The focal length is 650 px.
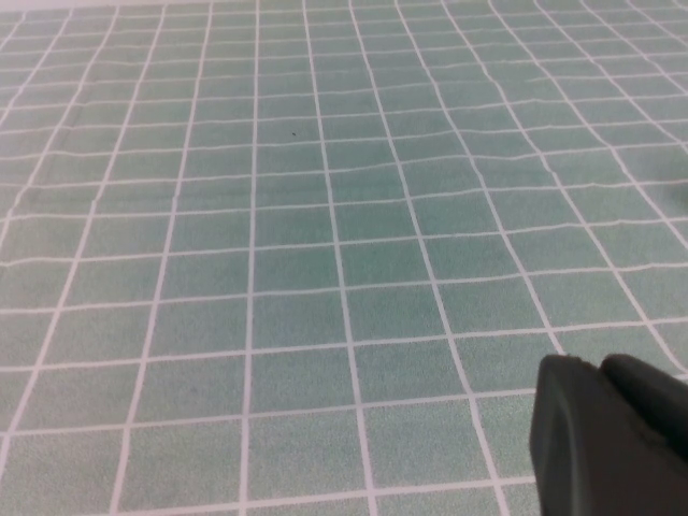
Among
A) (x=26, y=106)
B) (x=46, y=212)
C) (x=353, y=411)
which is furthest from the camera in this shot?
(x=26, y=106)

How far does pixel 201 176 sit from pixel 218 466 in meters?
0.201

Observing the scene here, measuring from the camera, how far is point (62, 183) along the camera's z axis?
15.22 inches

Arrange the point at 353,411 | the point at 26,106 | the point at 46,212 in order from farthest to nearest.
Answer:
the point at 26,106, the point at 46,212, the point at 353,411

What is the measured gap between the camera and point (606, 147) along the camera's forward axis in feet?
1.333

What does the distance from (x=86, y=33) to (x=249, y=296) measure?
0.377 metres

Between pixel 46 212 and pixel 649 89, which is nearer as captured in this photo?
pixel 46 212

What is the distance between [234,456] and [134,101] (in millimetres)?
312

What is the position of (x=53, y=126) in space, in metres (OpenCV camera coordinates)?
(-0.192, -0.098, 0.440)

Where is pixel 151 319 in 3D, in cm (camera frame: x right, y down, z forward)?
(-8.6, 2.1, 29.6)

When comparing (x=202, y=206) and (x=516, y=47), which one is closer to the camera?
(x=202, y=206)

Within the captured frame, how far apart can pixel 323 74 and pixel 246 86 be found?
0.192 ft

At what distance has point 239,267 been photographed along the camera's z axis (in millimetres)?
324

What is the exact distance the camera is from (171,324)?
0.294m

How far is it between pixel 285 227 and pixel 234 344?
0.087 metres

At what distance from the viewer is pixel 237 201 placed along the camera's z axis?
368 mm

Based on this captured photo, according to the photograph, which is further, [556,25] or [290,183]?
[556,25]

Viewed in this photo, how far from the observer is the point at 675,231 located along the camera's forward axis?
343mm

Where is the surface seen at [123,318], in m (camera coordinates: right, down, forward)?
(-0.098, 0.021, 0.297)

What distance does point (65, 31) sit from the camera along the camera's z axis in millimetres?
568

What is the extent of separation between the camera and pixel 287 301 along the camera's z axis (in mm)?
304

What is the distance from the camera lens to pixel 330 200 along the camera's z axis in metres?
0.367

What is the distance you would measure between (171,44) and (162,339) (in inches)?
13.43
